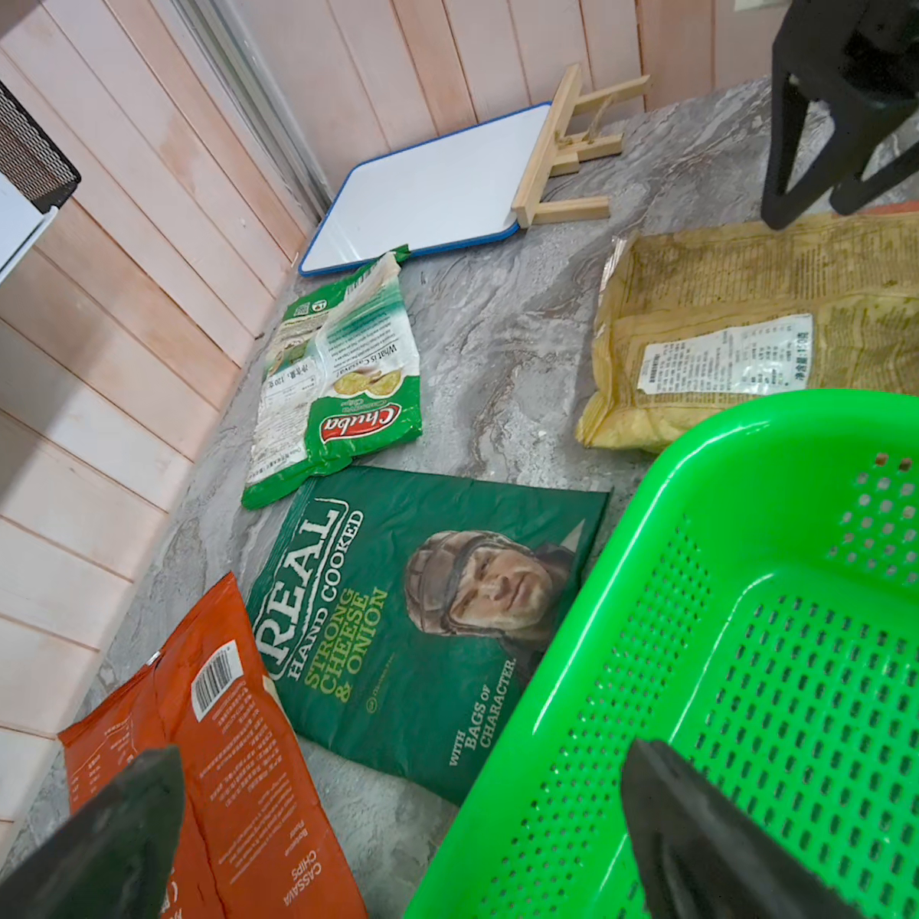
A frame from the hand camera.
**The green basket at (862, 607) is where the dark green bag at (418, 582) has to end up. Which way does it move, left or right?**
Right

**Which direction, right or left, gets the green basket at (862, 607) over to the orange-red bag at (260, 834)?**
Left

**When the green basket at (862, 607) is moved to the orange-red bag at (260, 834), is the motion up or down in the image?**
Down

